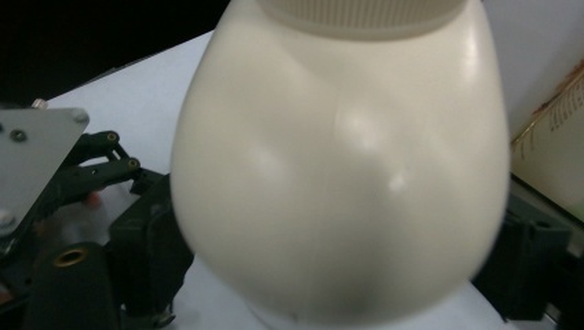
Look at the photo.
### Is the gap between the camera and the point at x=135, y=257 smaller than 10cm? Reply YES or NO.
YES

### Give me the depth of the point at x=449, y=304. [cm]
Around 18.7cm

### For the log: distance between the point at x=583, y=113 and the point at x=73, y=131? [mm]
Around 218mm

